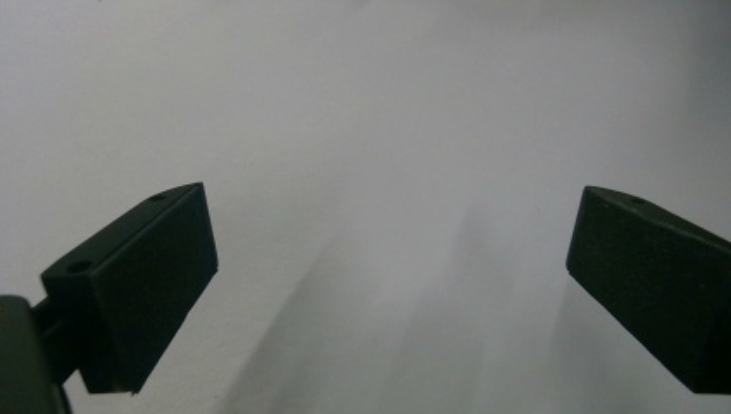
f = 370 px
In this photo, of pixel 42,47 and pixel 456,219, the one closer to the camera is pixel 456,219.
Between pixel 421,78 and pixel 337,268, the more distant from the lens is pixel 421,78.
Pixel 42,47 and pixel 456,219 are 0.261 metres apart.
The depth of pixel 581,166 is 0.151 metres.
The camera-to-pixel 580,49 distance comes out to 0.196 metres.
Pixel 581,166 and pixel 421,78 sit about 0.085 metres from each other.
